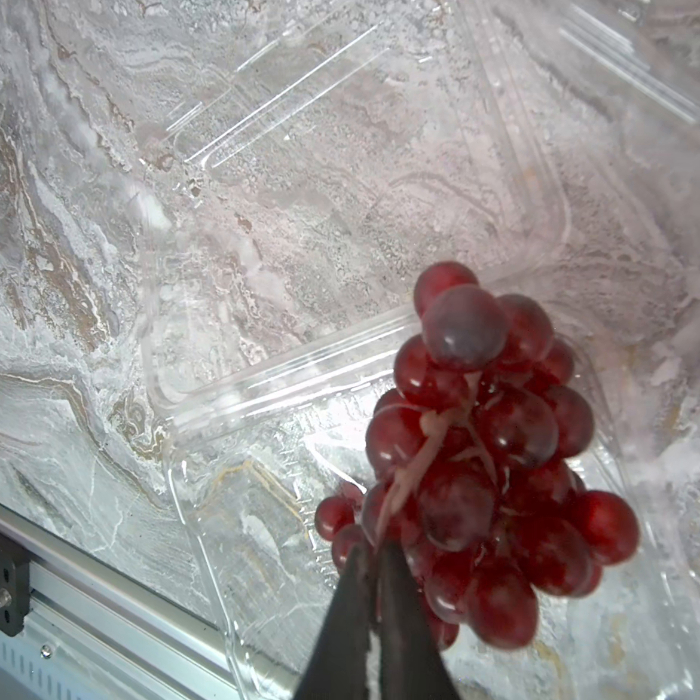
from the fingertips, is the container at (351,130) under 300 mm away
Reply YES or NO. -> YES
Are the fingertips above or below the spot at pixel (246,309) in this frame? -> below
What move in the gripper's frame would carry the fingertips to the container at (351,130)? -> left: 9 mm; up: 84 mm; forward: 135 mm
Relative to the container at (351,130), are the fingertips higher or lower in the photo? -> lower
